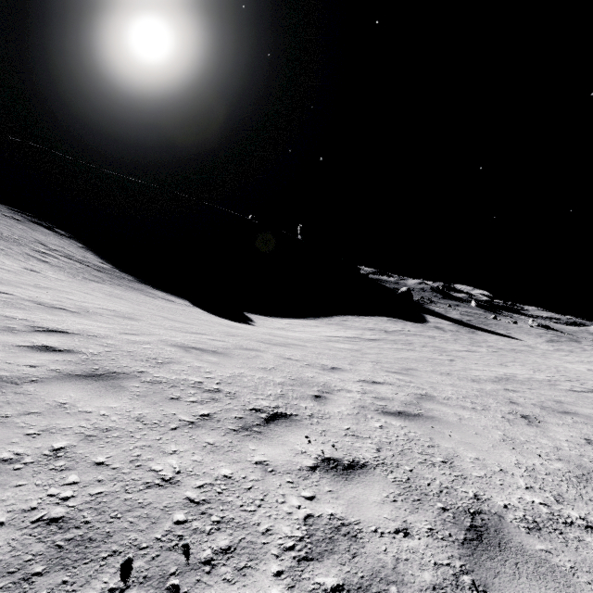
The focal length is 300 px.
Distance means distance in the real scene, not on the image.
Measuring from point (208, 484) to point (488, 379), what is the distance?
38.6 ft

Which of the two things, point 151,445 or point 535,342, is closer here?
point 151,445

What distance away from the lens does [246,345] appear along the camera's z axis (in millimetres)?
8352

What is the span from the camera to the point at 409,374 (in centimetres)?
879

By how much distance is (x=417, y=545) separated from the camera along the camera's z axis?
2.03 metres

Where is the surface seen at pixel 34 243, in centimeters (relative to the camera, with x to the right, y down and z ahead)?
(-2138, -435, 2422)

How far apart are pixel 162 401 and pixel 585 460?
6.07 metres

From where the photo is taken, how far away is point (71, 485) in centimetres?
185

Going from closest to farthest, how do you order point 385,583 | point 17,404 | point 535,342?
1. point 385,583
2. point 17,404
3. point 535,342

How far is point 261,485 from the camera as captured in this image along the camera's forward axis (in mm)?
2285

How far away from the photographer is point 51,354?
154 inches

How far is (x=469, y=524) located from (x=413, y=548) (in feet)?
2.31

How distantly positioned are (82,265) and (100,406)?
2642cm

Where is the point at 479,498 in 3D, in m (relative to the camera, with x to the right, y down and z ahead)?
(1.72, 1.89, 2.79)

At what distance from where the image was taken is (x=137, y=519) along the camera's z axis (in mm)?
1734

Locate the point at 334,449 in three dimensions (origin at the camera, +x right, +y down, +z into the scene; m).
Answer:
(0.39, 1.60, 3.10)

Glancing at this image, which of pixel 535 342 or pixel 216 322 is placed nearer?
pixel 216 322

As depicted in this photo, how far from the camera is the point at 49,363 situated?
11.8ft

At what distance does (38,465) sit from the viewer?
1.95 m

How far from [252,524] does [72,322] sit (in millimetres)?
6022

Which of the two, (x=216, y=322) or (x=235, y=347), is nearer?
(x=235, y=347)

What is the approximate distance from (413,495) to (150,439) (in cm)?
233

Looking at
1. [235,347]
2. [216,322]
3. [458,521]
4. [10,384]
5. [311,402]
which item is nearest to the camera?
[458,521]
